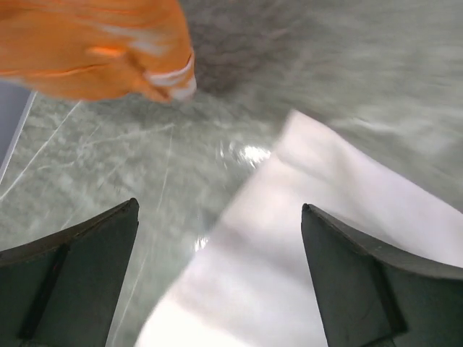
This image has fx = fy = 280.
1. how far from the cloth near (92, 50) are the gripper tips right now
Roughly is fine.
9 centimetres from the fingertips.
